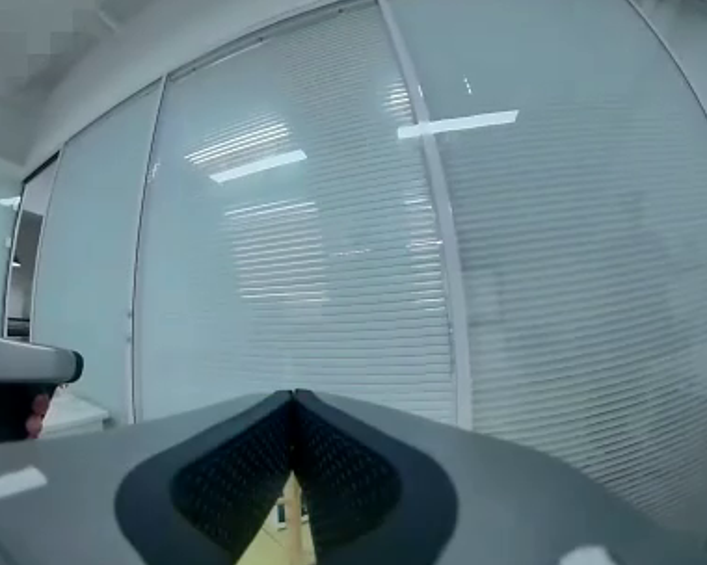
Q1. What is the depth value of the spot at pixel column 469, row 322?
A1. Approximately 66.2 centimetres.

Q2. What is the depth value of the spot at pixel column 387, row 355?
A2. Approximately 70.8 centimetres.

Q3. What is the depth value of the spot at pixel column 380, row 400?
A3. Approximately 70.1 centimetres.

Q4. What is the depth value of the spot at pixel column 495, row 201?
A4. Approximately 67.2 centimetres.

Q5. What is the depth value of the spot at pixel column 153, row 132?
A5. Approximately 94.8 centimetres.

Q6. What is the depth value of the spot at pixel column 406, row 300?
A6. Approximately 71.0 centimetres.

